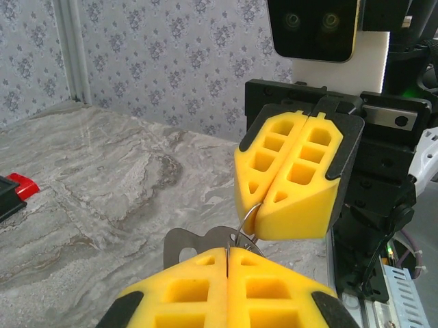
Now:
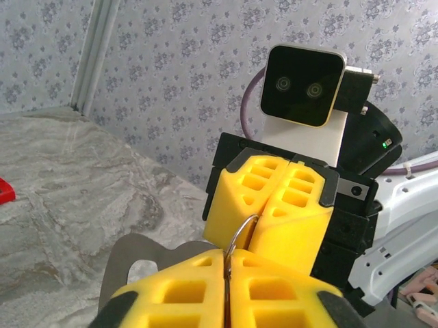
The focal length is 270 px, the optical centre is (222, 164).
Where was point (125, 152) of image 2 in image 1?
[132, 123]
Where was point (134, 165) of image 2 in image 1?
[144, 133]
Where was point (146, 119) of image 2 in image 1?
[144, 87]
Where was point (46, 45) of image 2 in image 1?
[21, 43]
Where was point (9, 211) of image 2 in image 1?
[36, 201]
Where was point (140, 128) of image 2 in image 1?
[142, 98]
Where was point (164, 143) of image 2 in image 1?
[169, 105]
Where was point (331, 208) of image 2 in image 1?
moved
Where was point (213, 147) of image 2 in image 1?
[216, 92]
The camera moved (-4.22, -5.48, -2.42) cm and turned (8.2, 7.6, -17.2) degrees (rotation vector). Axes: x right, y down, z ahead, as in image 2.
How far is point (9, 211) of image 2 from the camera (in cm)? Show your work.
Same point in image 1: (36, 201)
Lens distortion: small
With the camera's turn undone = (36, 201) rotated by (-8.2, -7.6, 17.2) degrees = (-35, 177)
Disparity in x = -35 - 9 = -44 px
Pixels from centre = -35 - 222 = -257 px
Depth = (focal length · move right - pixels from centre · move ahead) / disparity = (270 · (-4.22) - (-257) · (-2.42)) / (-44) = (-1139.4 - 621.94) / (-44) = -1761.34 / (-44) = 40.0 cm
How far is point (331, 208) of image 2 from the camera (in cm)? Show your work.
Same point in image 1: it moved, so can't triangulate
Estimated depth ≈ 11.0 cm
